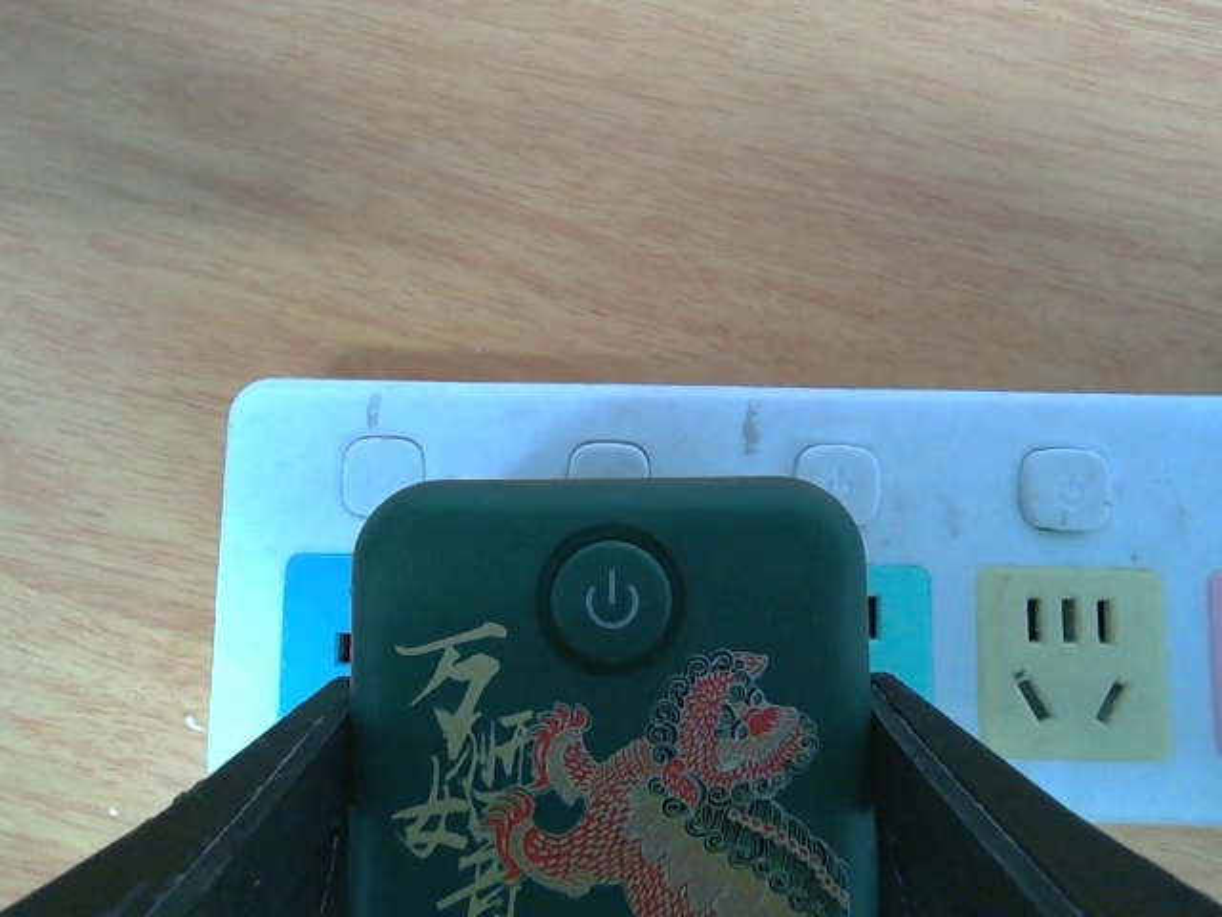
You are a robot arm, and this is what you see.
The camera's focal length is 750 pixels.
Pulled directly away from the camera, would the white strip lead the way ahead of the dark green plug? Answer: Yes
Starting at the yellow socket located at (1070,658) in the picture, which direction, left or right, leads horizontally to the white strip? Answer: Left
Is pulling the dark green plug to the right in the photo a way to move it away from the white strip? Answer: Yes
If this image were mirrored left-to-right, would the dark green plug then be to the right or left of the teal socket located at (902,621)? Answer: Right
